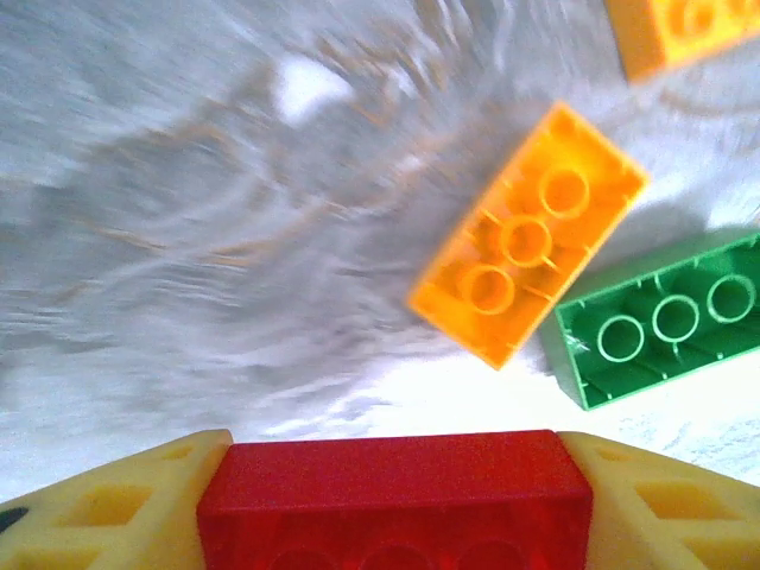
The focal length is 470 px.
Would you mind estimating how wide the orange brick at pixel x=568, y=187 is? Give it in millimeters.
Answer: About 32 millimeters.
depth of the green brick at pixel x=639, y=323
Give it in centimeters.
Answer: It's 13.0 centimeters away.
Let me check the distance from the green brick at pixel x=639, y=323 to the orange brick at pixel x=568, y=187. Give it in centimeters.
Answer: Estimated: 4.4 centimeters.
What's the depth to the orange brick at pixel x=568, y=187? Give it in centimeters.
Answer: I'd estimate 12.1 centimeters.
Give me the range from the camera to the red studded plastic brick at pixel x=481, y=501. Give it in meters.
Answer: Roughly 0.068 meters.
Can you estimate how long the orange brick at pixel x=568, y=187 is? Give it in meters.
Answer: Roughly 0.063 meters.
